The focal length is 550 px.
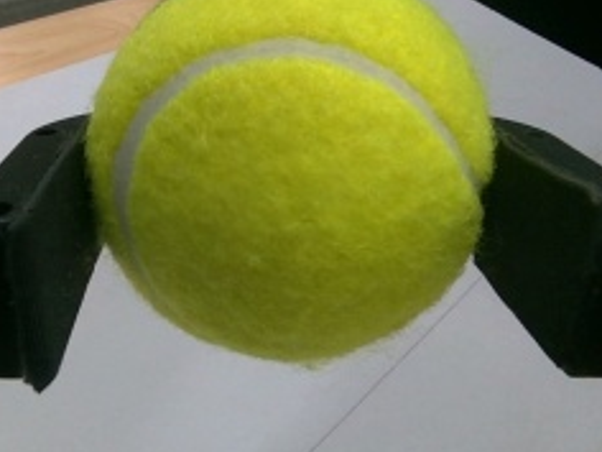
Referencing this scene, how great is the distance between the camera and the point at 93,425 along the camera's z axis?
0.752 ft

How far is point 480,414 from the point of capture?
0.28 meters

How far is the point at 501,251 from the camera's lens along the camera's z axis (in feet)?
0.32

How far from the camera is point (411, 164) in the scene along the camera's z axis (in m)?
0.08

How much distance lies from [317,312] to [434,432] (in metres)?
0.21

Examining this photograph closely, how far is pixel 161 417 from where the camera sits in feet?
0.78

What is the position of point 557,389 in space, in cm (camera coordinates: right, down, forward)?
(13.0, 8.3, 30.1)

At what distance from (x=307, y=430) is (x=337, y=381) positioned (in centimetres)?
3.0

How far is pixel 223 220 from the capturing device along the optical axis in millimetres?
78

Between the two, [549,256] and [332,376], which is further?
[332,376]

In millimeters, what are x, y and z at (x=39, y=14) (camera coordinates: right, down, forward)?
(-813, -659, 1613)

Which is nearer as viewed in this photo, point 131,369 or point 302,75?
point 302,75

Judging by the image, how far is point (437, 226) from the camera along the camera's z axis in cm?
8.4

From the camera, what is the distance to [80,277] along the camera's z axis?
0.295 feet

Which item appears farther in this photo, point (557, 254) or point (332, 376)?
point (332, 376)

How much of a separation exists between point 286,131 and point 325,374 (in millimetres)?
215

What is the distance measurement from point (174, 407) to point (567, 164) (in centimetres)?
20.3
